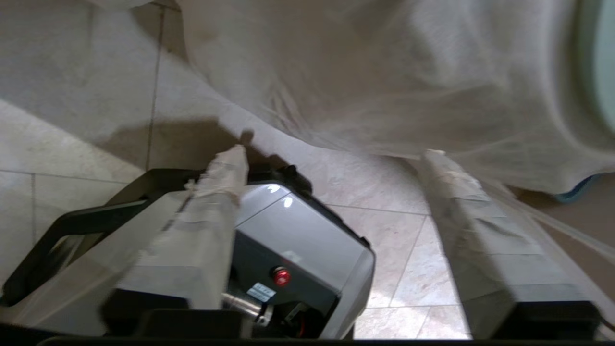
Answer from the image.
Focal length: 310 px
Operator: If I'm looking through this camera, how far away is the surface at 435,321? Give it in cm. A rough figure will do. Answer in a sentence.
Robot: That's 110 cm.
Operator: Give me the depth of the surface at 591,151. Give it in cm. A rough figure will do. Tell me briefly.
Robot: Roughly 23 cm from the viewpoint.
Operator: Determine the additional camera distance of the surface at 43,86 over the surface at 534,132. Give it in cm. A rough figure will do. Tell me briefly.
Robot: Estimated 29 cm.
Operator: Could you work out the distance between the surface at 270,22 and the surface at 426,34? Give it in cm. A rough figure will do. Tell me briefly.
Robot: Approximately 12 cm.
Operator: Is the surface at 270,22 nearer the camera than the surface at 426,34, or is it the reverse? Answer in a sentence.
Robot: The surface at 426,34 is the nearer one.
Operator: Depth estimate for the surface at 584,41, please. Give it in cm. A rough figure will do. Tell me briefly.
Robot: Approximately 18 cm.
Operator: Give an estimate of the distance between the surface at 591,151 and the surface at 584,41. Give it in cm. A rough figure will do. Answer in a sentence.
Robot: The distance is about 10 cm.
